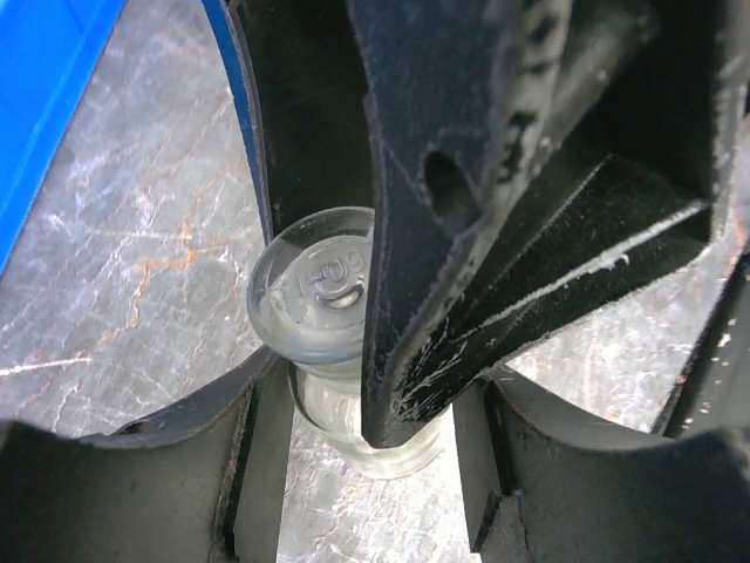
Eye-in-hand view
1. Checking alignment with the blue plastic bin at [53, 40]: does the arm go left or right? Format: JSON
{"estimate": "left"}
2. How far ahead along the tool axis is the blue plastic bin from the TCP? (Unit: cm) Format: JSON
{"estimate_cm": 20.0}
